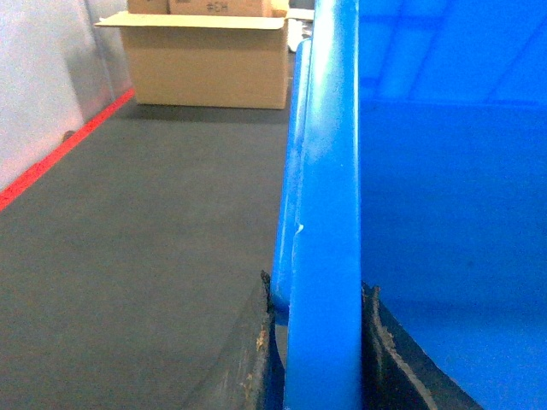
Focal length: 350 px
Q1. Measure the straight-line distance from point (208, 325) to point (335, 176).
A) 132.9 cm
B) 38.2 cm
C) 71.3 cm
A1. B

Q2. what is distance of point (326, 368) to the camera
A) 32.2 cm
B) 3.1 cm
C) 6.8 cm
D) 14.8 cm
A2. C

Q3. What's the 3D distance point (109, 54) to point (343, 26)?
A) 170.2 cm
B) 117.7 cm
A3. B

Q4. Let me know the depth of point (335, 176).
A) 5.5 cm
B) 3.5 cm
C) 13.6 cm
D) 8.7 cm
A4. D

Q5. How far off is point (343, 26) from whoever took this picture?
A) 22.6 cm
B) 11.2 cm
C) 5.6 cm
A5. B

